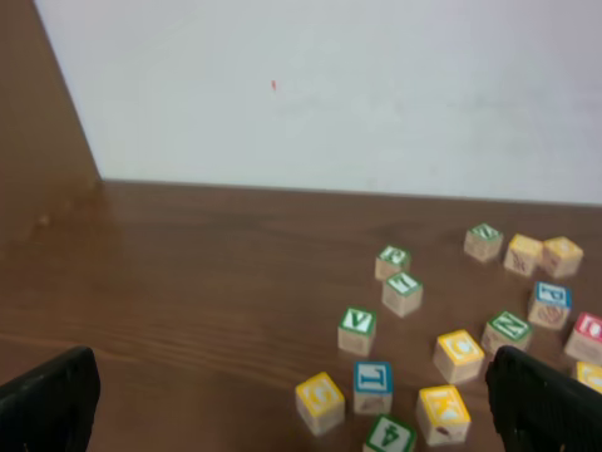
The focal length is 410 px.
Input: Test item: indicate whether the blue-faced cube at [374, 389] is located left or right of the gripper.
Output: Pretty sure it's right.
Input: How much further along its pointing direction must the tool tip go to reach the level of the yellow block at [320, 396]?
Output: 16.4 centimeters from the fingertips.
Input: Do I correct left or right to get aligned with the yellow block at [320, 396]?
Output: The answer is right.
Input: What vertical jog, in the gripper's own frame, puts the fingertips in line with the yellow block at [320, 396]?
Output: The up/down move of the end effector in its own frame that lines it up with the yellow block at [320, 396] is 19.5 centimeters down.
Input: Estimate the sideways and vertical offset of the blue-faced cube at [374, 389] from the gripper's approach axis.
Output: The gripper should go 6.9 centimeters right and 19.1 centimeters down.
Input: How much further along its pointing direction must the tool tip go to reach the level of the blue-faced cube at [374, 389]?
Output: About 16.6 centimeters along the axis.
